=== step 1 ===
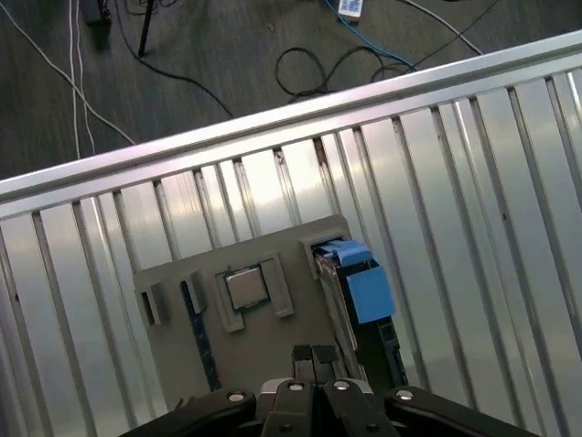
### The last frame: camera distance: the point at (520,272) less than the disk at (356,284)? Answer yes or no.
no

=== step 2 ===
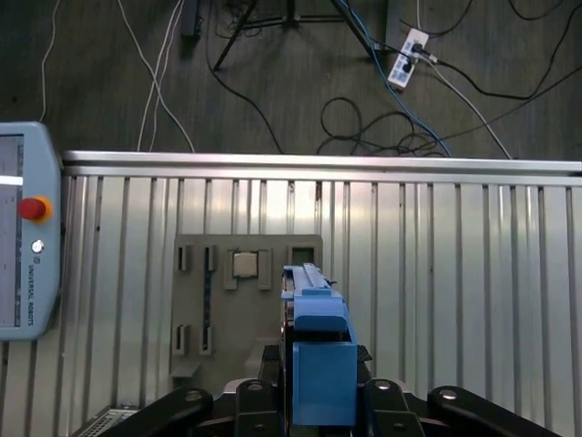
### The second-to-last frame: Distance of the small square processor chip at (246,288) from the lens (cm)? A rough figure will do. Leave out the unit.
33

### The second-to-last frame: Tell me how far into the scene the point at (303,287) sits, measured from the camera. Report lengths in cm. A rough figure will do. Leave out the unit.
34

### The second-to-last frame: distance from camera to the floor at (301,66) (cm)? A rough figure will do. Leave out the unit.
120

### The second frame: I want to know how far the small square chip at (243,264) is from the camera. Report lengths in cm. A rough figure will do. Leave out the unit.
49

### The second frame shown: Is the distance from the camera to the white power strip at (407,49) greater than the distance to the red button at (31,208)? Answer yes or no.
yes

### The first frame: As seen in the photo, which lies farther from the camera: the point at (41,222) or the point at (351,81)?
point at (351,81)

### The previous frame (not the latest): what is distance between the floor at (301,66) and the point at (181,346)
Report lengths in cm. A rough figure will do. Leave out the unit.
108

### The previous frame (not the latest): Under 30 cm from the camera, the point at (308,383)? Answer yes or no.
yes

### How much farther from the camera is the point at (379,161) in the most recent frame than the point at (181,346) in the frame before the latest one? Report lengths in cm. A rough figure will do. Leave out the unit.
19

